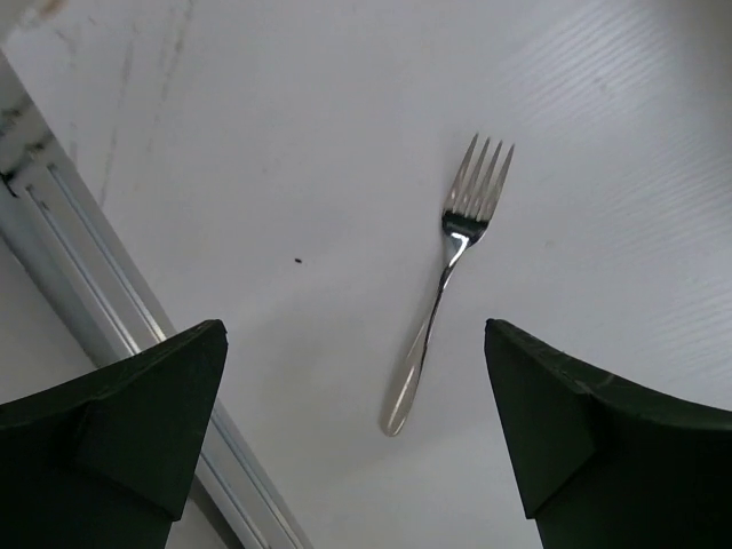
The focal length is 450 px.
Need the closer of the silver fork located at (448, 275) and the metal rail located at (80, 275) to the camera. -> silver fork
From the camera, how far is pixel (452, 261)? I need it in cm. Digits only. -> 25.8
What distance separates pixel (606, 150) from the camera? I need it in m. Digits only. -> 0.225
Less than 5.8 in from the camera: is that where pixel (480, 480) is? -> No
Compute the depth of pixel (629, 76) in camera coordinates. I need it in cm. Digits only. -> 21.5
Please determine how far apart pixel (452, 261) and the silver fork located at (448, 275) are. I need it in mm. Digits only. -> 8
